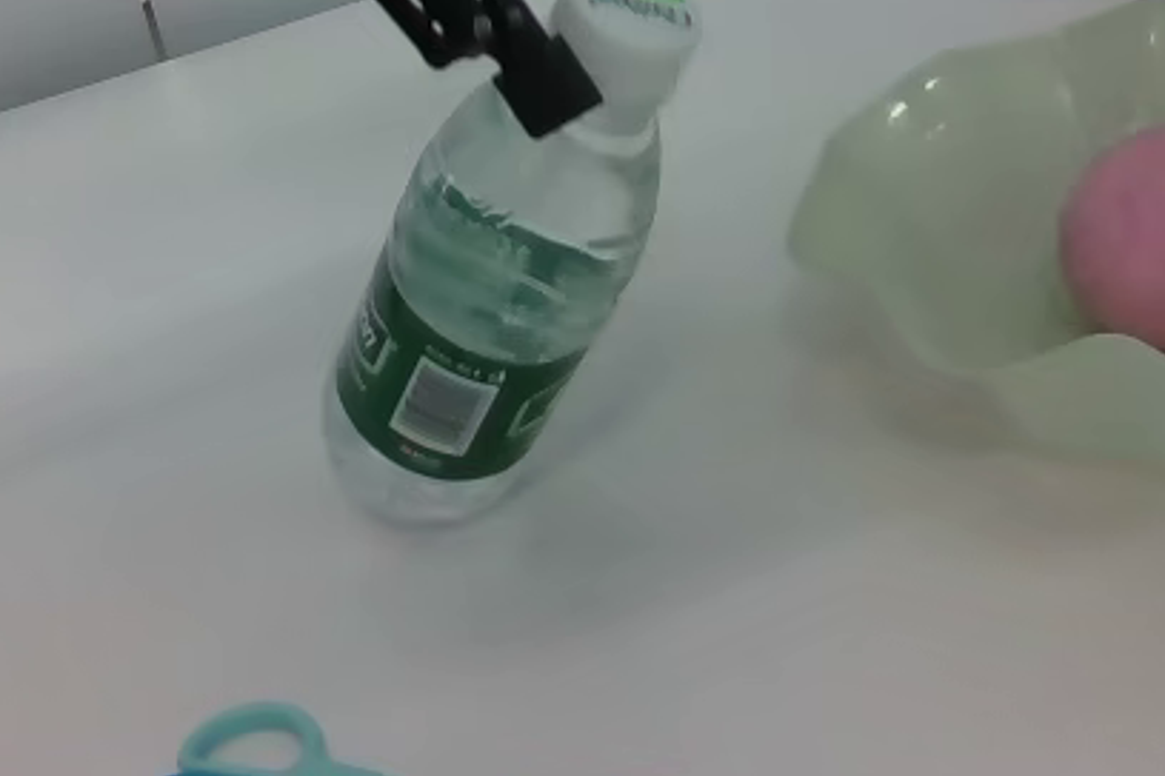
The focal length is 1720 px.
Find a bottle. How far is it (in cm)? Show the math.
Pixel: (518, 238)
Edges: (410, 183), (617, 298)
Apparent span = √((617 - 410)² + (298 - 183)²) = 237 px
Real span ≈ 5.9 cm
Depth = focal length · real span / apparent span = 1720 · 5.9 / 237 = 42.8 cm
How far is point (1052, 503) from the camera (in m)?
0.445
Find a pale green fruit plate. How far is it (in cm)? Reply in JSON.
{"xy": [937, 189], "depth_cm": 53.5}
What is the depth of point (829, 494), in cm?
46.4
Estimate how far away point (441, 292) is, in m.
0.420
